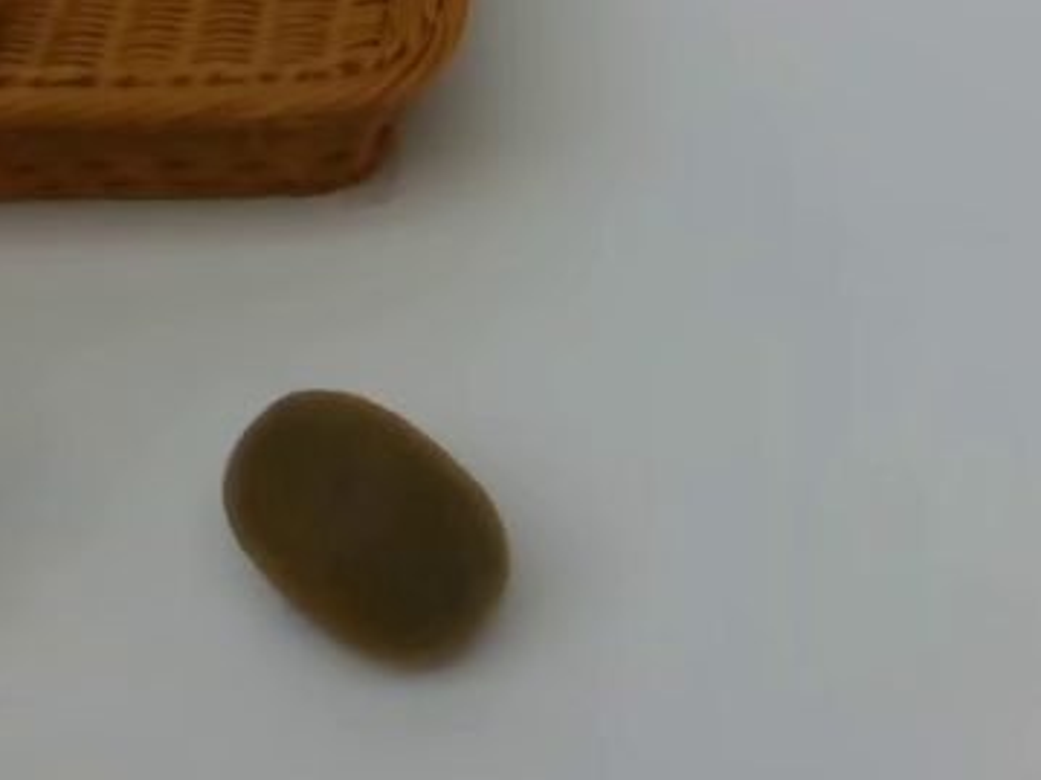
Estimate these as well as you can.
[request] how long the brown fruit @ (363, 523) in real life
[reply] 81mm
